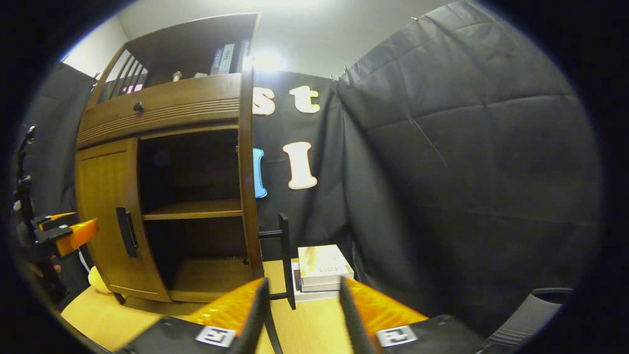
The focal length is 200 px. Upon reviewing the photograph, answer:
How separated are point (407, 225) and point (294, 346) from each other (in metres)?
0.675

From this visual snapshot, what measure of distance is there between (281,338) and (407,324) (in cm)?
53.2

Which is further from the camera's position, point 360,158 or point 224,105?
point 360,158

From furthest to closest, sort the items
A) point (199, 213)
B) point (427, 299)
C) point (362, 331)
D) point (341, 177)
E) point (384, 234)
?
point (341, 177) → point (384, 234) → point (427, 299) → point (199, 213) → point (362, 331)

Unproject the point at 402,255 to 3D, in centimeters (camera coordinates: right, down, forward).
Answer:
(39.9, 38.6, 76.4)

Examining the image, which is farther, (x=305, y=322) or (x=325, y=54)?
(x=325, y=54)

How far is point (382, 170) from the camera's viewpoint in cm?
92.7

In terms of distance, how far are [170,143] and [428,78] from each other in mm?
894

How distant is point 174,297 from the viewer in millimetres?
362

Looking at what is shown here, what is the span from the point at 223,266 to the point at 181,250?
0.227 meters

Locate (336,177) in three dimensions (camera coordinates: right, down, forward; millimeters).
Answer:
(137, 3, 1254)

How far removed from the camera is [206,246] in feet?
2.262

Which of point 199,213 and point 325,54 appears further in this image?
point 325,54

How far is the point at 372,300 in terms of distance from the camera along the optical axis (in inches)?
3.59

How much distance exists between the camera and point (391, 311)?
7.7 cm

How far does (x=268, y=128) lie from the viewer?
1.186 metres

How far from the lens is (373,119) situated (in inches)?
36.73

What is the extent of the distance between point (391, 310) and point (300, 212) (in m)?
1.152

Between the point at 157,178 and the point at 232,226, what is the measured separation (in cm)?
36.8

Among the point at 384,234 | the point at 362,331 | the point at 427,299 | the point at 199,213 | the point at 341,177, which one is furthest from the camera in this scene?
the point at 341,177

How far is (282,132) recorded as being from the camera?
1215 mm

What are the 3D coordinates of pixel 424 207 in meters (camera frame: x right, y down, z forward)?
(0.409, 0.119, 0.650)

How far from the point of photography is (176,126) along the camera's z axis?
374 mm
